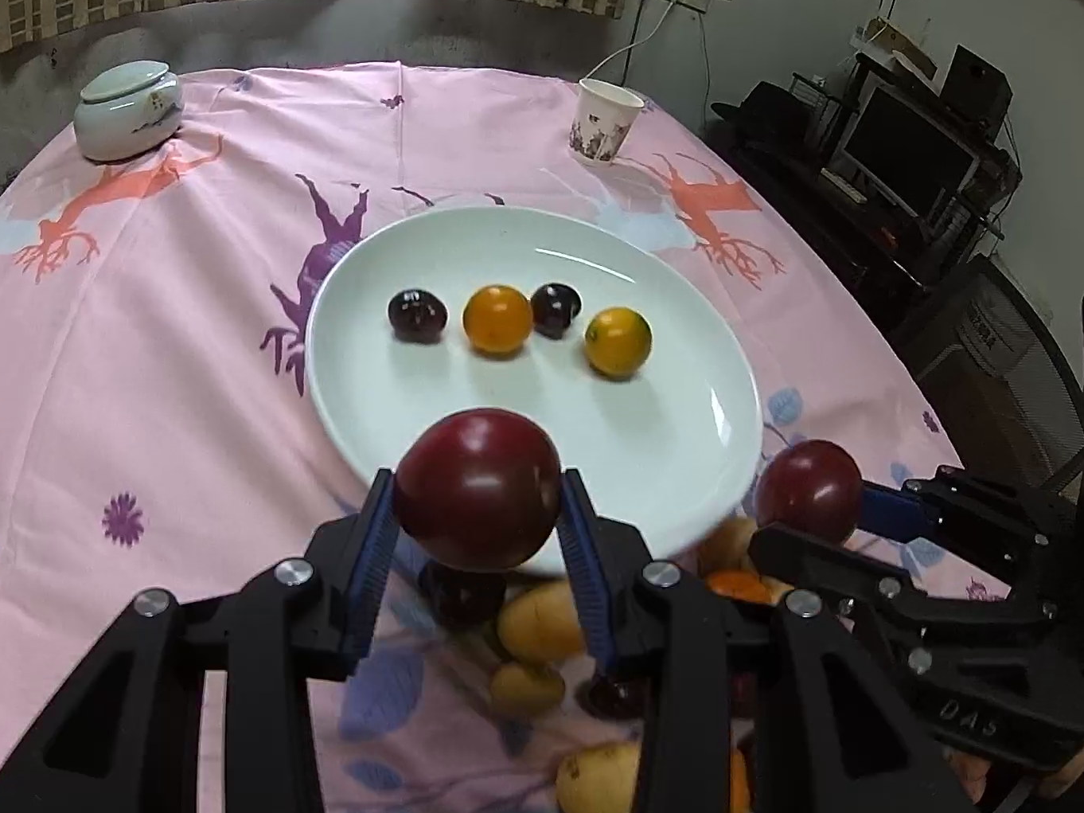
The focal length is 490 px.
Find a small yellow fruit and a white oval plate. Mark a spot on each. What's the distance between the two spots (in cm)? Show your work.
Small yellow fruit: pixel (619, 337), depth ≈ 26.3 cm
White oval plate: pixel (664, 448), depth ≈ 25.5 cm
Gap across the image ≈ 6.7 cm
Depth gap = 26.3 - 25.5 = 0.8 cm
Total distance = sqrt(gap across the image^2 + depth gap^2) = sqrt(6.7^2 + 0.8^2) = 6.7 cm
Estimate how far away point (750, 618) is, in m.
0.068
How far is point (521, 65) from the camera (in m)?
1.065
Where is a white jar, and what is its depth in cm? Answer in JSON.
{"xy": [128, 111], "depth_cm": 36.1}
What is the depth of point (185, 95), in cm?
50.1
